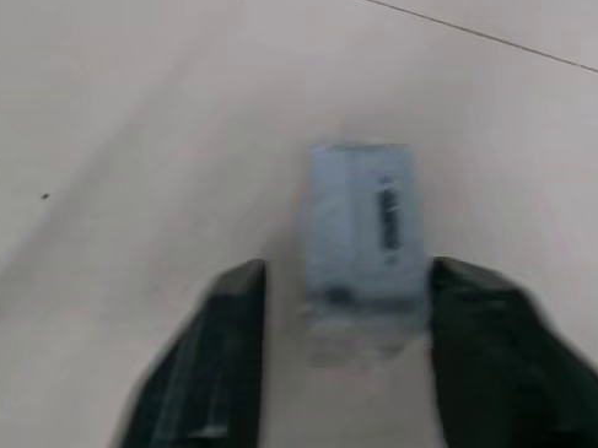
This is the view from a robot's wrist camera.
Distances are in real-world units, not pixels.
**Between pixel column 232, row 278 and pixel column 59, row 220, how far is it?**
Around 6.5 cm

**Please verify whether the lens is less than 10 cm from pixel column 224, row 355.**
Yes

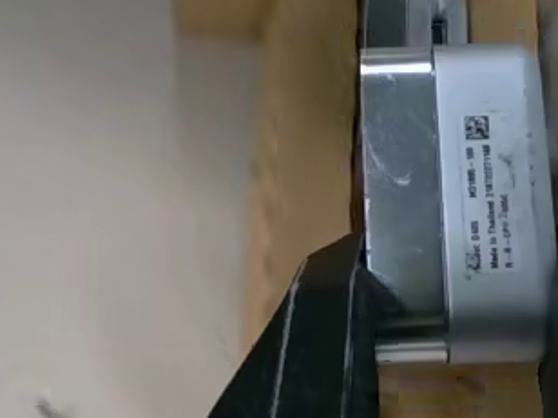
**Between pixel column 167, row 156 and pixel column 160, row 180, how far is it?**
Around 0.6 cm

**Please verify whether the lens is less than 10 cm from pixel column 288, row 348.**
Yes

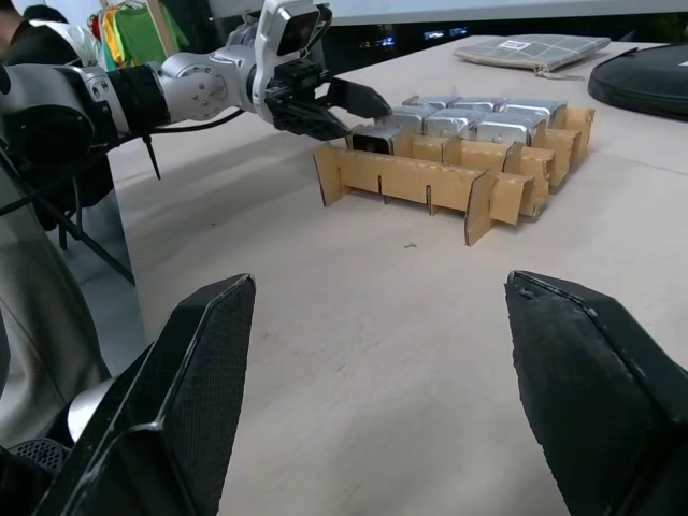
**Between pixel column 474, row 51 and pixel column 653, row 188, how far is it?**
Around 48.6 cm

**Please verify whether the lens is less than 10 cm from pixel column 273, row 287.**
No

